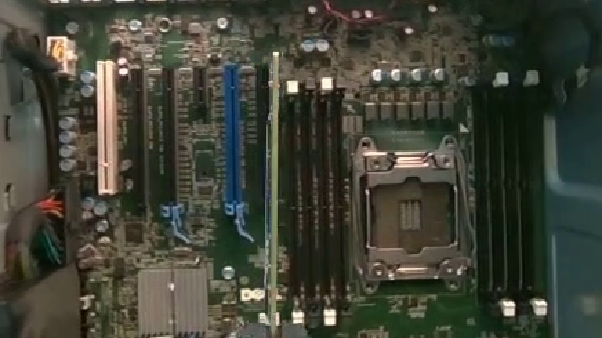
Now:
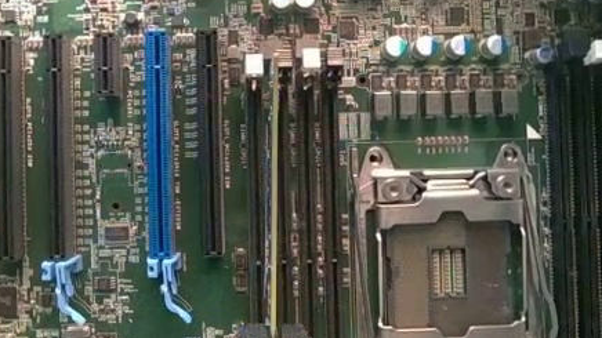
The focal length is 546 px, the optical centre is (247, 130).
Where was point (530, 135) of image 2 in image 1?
[462, 130]
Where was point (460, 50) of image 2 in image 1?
[418, 78]
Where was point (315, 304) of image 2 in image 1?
[328, 234]
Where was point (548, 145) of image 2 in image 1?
[473, 136]
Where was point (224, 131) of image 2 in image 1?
[272, 127]
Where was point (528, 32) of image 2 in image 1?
[460, 66]
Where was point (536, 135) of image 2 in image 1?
[465, 130]
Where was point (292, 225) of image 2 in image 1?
[313, 185]
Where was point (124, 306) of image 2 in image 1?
[210, 236]
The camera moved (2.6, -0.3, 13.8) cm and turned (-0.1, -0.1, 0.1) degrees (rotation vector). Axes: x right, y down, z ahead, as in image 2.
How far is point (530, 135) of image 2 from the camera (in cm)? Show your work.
Match in image 1: (462, 130)
Lens distortion: small
Corrected for the turn = (462, 130) rotated by (0.1, 0.1, -0.1) degrees = (463, 129)
Disparity in x = 463 - 530 = -67 px
Pixels from centre = 463 - 247 = 216 px
Depth = (focal length * move right - pixels from centre * move ahead) / disparity = (546 * 2.6 - 216 * 13.8) / (-67) = (1419.6 - 2980.8) / (-67) = -1561.2 / (-67) = 23.3 cm
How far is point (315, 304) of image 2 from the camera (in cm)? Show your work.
Match in image 1: (328, 234)
Lens distortion: small
Corrected for the turn = (328, 234) rotated by (0.1, 0.1, -0.1) degrees = (329, 233)
Disparity in y = 233 - 304 = -71 px
Pixels from centre = 233 - 130 = 103 px
Depth = (focal length * move down - pixels from centre * move ahead) / disparity = (546 * (-0.3) - 103 * 13.8) / (-71) = (-163.8 - 1421.4) / (-71) = -1585.2 / (-71) = 22.3 cm
